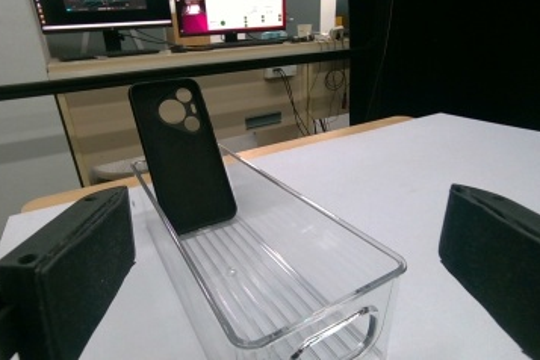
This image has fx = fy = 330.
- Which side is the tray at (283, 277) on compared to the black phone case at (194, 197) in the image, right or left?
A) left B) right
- B
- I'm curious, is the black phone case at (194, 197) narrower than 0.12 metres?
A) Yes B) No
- A
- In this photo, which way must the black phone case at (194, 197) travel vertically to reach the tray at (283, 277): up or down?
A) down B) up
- A
